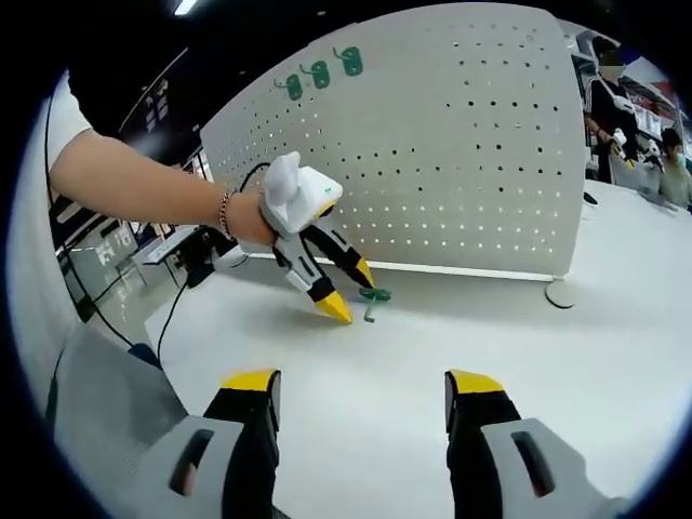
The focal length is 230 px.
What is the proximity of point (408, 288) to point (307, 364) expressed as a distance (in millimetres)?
172

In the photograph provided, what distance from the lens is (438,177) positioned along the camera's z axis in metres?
0.26

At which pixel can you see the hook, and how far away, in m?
[374, 298], 0.310 m

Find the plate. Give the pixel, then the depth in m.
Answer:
(433, 151), 0.240 m

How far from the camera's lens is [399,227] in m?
0.32

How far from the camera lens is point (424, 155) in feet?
0.81

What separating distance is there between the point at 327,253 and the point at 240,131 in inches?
12.34

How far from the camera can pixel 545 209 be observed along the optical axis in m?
0.20

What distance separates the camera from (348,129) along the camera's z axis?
26.9cm

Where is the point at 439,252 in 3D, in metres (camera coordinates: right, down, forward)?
(0.115, -0.019, 0.314)

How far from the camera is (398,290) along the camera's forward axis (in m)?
0.32

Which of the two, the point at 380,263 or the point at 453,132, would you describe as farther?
the point at 380,263

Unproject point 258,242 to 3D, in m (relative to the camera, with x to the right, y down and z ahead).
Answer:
(-0.122, -0.028, 0.260)

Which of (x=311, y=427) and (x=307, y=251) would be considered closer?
(x=311, y=427)

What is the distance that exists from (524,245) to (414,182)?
171 millimetres

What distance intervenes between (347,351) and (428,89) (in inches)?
12.51

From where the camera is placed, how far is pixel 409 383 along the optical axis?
196mm

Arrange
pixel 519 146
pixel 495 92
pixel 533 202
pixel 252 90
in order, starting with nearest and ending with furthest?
pixel 495 92, pixel 519 146, pixel 533 202, pixel 252 90

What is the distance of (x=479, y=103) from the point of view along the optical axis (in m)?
0.18
